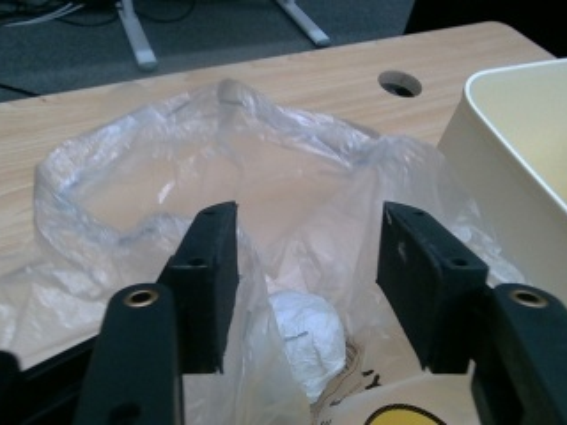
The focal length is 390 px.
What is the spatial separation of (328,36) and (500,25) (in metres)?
1.310

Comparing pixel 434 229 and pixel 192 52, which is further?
pixel 192 52

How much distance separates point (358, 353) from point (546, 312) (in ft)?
0.568

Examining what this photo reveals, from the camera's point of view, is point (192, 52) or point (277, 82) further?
point (192, 52)

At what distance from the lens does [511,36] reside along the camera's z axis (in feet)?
1.765

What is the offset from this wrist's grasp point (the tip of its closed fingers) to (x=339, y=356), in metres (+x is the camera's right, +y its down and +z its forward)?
(0.023, 0.067, 0.086)

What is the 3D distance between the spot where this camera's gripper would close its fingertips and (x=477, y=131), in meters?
0.100

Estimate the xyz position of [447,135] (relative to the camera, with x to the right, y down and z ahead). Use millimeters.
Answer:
(78, -37, 186)

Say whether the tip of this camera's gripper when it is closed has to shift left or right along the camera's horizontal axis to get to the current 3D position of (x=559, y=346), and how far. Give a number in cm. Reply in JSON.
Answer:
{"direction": "right", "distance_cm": 3.3}

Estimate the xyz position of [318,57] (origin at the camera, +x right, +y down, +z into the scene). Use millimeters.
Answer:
(39, -177, 441)

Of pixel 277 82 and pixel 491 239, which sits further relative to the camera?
pixel 277 82

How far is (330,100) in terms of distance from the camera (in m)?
0.395

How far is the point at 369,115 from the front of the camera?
1.274 ft

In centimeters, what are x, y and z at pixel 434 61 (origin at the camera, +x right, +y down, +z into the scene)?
(18.3, -18.4, 47.0)

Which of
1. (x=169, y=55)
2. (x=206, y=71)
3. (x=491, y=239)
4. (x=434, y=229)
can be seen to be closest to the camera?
(x=434, y=229)

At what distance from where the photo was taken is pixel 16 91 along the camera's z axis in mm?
1261

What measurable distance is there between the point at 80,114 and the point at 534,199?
343 millimetres

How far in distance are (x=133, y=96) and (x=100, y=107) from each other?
3.2 cm

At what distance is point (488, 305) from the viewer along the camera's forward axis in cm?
7.0

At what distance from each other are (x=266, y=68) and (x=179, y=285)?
15.04 inches

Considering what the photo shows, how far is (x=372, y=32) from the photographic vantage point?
71.99 inches

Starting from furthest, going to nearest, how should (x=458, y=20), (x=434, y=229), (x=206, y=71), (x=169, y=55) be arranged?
(x=169, y=55) → (x=458, y=20) → (x=206, y=71) → (x=434, y=229)

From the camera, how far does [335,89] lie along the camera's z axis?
1.336ft

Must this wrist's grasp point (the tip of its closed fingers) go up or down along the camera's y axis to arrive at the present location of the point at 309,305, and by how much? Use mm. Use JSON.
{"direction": "down", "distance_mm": 42}

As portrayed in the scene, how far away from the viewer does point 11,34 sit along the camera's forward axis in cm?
144.4

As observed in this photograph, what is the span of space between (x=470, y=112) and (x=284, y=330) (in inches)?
5.23

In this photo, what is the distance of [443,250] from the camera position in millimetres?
78
